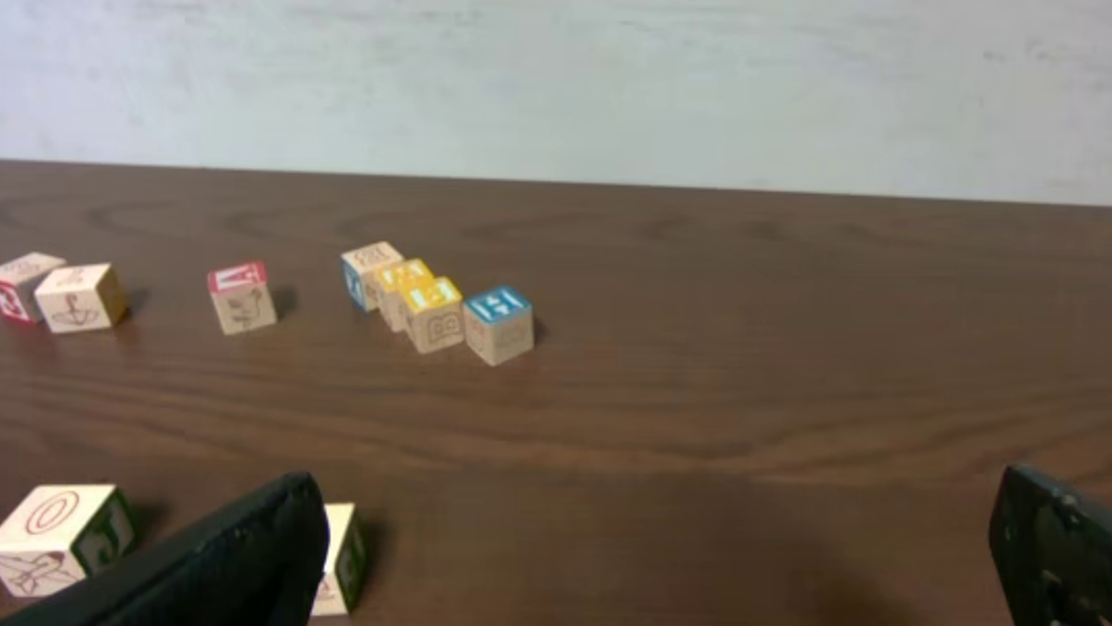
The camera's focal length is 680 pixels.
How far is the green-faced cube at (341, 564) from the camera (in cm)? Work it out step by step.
True size ≈ 4.0 cm
Edge pixels: (335, 615), (349, 503)
Size in the image = √((349 - 335)² + (615 - 503)²) = 113 px
Distance from the camera = focal length × true size / size in the image = 680 × 4.0 / 113 = 24.1 cm
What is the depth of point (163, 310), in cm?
41.8
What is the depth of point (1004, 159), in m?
0.583
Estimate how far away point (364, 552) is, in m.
0.276
